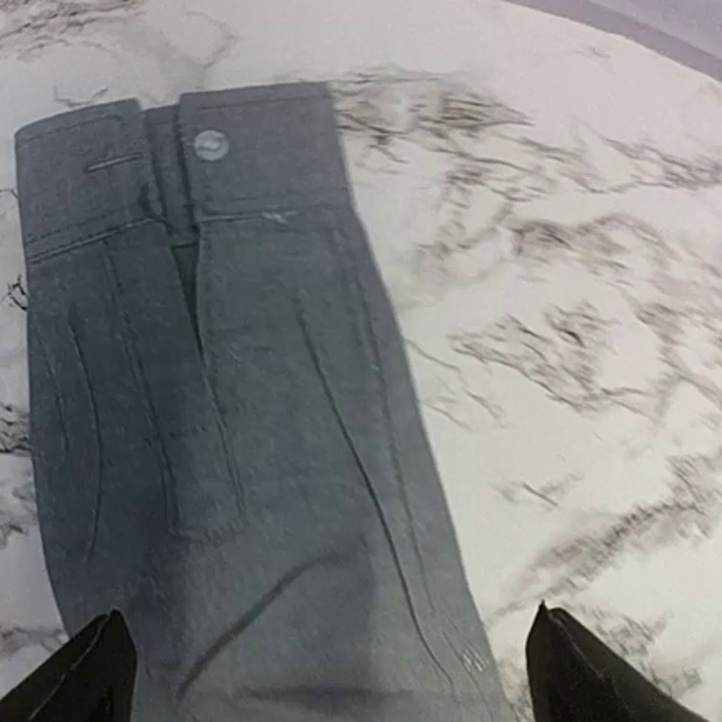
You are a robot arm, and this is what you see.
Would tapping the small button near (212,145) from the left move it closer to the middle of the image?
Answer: Yes.
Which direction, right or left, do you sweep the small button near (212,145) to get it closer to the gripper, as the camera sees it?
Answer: Right.
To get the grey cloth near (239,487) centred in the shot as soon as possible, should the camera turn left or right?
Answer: Left.
